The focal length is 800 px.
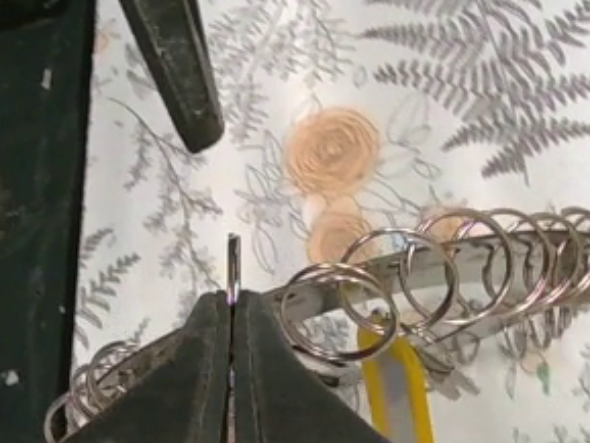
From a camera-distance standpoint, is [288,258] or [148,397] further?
[288,258]

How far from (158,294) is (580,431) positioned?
164 millimetres

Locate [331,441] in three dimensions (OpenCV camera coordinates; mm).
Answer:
(4, 22, 81)

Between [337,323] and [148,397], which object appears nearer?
[148,397]

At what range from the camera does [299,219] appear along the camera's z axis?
32.1cm

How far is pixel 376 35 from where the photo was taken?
0.344 meters

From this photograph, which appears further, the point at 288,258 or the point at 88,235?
the point at 88,235

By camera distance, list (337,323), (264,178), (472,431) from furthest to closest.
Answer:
(264,178), (337,323), (472,431)

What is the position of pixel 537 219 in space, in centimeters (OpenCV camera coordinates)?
(8.5, -0.1, 28.7)

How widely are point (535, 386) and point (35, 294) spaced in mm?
207

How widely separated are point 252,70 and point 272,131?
34 millimetres

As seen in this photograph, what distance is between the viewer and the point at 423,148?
12.53 inches

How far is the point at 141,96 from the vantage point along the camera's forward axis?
1.204ft

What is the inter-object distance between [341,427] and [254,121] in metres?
0.269

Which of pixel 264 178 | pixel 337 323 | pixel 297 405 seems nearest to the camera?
pixel 297 405

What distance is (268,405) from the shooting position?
91 mm

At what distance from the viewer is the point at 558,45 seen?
318 mm

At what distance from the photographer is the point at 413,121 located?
1.063ft

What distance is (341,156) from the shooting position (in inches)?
12.87

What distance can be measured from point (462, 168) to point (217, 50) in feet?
0.419

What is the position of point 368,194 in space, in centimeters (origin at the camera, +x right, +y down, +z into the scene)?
(2.8, -1.1, 31.7)

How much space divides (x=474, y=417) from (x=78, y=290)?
0.168 meters

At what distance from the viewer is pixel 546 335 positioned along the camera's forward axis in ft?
0.910
